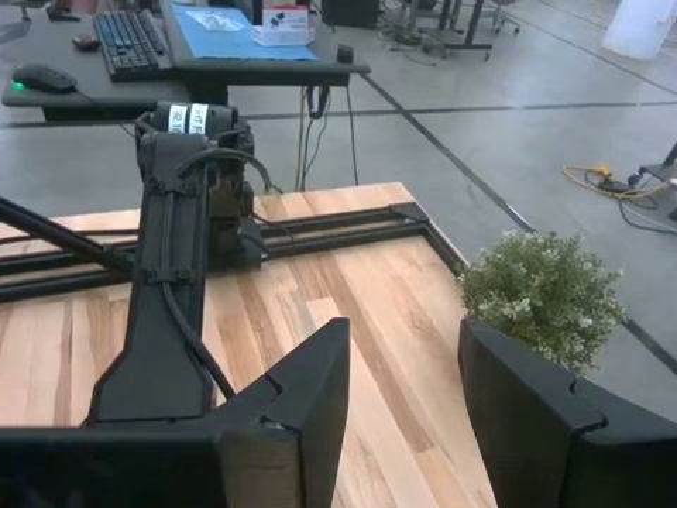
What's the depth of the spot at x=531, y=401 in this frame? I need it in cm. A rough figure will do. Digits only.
7
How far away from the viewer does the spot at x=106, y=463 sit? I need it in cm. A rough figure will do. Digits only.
4
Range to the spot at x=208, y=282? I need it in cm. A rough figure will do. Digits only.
71
